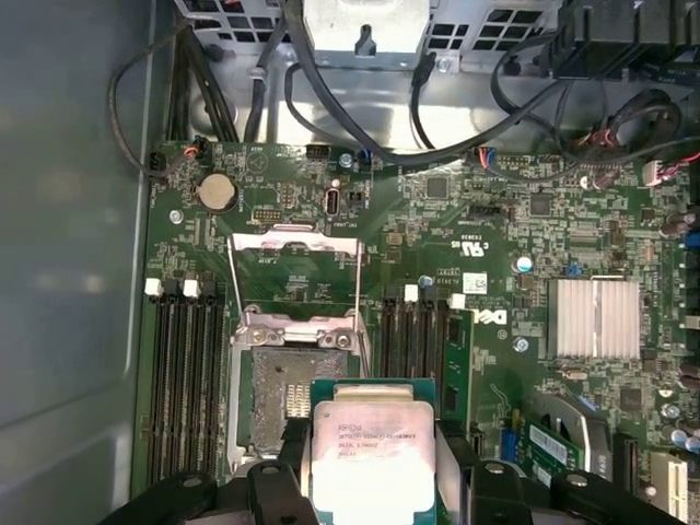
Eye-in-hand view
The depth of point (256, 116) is 10.3 inches.
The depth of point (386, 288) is 9.1 inches.
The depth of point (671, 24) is 6.7 inches.
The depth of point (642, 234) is 9.5 inches.
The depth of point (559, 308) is 8.9 inches.
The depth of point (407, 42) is 6.5 inches.
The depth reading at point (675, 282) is 9.4 inches.
